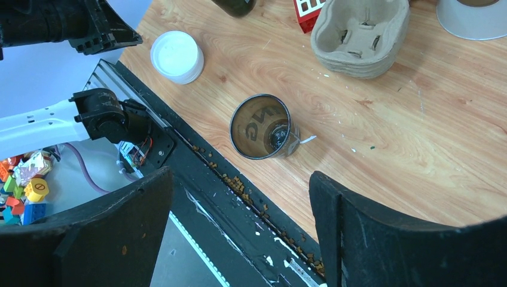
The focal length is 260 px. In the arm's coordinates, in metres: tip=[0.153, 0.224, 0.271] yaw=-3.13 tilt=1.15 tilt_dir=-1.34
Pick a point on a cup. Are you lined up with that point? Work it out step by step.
Cup: at (176, 55)
Where the gripper would land if it went straight down: (329, 189)
Offset right in the picture ≈ -0.262 m
Offset up in the picture ≈ 0.262 m
Picture right, in the arm's axes = (cos(yaw), sin(yaw)) = (cos(-3.13), sin(-3.13)) = (-1.000, -0.012)
Picture up, in the arm's axes = (-sin(yaw), cos(yaw)) = (0.012, -1.000)
Move = offset right × picture right + offset up × picture up = -0.262 × (-1.000, -0.012) + 0.262 × (0.012, -1.000) = (0.265, -0.259) m
Target = tip + move = (0.153, 0.224) + (0.265, -0.259) = (0.418, -0.035) m
Distance to move = √(0.265² + (-0.259)²) = 0.371 m
Lined up (within 0.02 m)? 0.371 ≥ 0.02, so no
